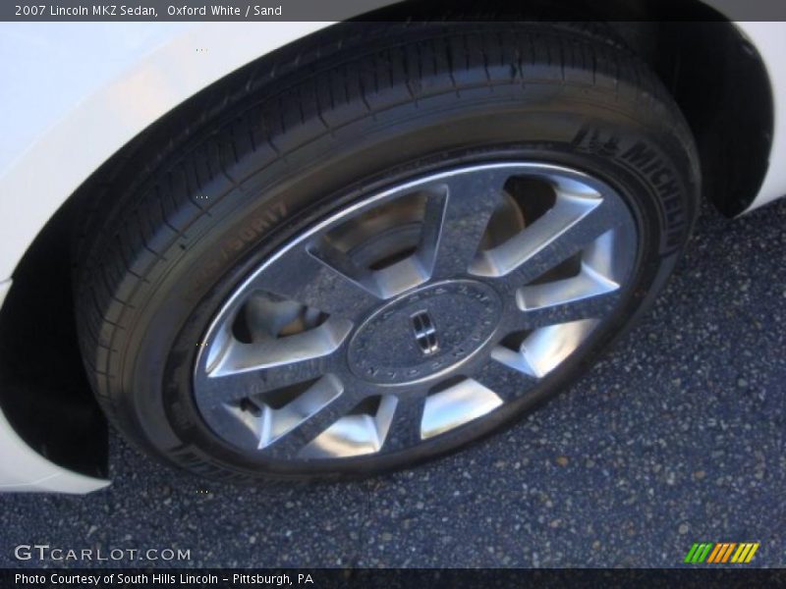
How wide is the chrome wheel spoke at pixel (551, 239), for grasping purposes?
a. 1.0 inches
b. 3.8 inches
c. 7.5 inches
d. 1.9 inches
d
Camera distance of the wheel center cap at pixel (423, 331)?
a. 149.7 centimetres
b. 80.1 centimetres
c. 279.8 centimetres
a
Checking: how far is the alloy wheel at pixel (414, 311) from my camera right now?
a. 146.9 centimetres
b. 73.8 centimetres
a
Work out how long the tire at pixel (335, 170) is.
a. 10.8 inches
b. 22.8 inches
b
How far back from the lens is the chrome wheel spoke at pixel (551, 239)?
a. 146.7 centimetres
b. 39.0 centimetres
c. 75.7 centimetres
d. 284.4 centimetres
a
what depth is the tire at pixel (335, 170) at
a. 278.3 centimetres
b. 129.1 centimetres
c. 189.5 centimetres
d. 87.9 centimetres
b
